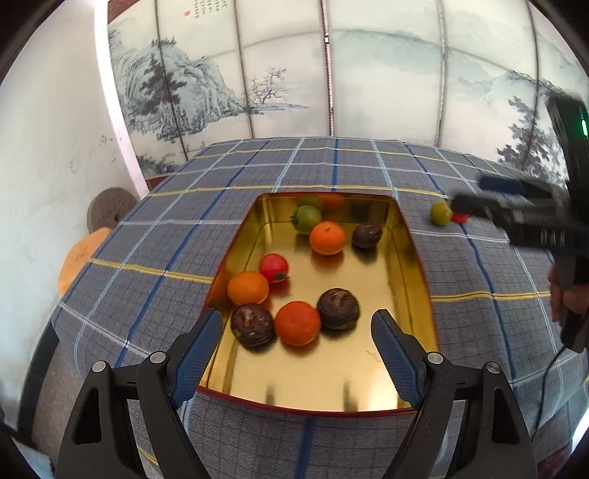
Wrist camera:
Swinging the camera to the left, is the yellow-green round fruit at (440, 213) lost from view earlier or later than the middle of the current shot?
earlier
A card covers exactly one half of the image, left or right. Which half must it be if the yellow-green round fruit at (440, 213) is hidden?
right
